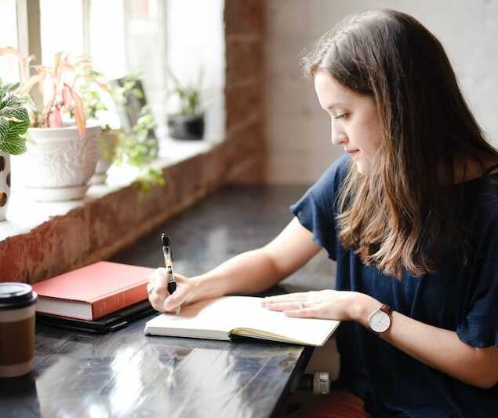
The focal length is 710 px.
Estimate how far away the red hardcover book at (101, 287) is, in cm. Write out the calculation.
Opposite edges: (36, 309), (154, 270)
True span ~ 25.3 cm
Span in pixels = sqrt((154 - 36)**2 + (309 - 270)**2) = 124 px
Distance from the camera = focal length * true span / span in pixels = 710 * 25.3 / 124 = 144.9 cm
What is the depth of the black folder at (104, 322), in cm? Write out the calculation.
Opposite edges: (37, 322), (154, 310)
True span ~ 23.0 cm
Span in pixels = sqrt((154 - 37)**2 + (322 - 310)**2) = 118 px
Distance from the camera = focal length * true span / span in pixels = 710 * 23.0 / 118 = 138.4 cm
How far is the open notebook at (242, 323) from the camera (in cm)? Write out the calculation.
Opposite edges: (157, 316), (338, 327)
True span ~ 34.1 cm
Span in pixels = sqrt((338 - 157)**2 + (327 - 316)**2) = 181 px
Distance from the camera = focal length * true span / span in pixels = 710 * 34.1 / 181 = 133.8 cm
